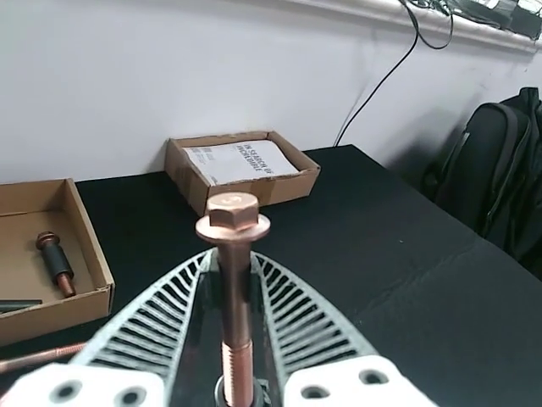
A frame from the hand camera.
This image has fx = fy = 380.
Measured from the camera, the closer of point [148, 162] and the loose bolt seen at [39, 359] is the loose bolt seen at [39, 359].
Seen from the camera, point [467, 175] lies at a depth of 803 millimetres.
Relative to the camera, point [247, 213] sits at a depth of 115 millimetres.
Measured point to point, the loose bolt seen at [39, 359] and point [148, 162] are 272 millimetres apart.
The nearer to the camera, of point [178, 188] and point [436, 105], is point [178, 188].
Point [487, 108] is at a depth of 822 millimetres.
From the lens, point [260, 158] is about 556 millimetres away.
